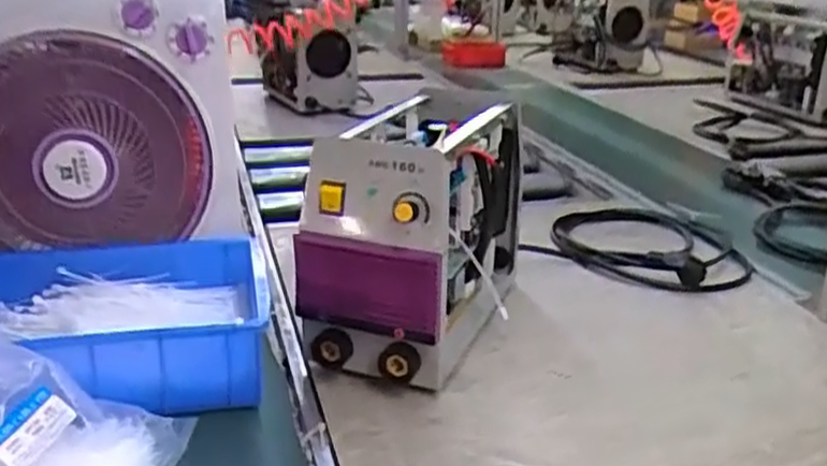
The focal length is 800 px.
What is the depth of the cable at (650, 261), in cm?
115.6
